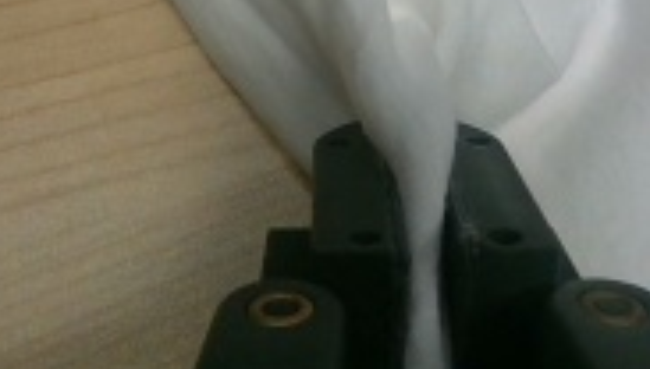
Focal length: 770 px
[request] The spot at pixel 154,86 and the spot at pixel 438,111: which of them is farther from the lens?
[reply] the spot at pixel 154,86
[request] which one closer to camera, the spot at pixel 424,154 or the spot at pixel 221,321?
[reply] the spot at pixel 221,321
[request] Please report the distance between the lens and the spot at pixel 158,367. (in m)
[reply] around 0.119 m
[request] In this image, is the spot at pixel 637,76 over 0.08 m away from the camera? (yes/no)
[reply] yes
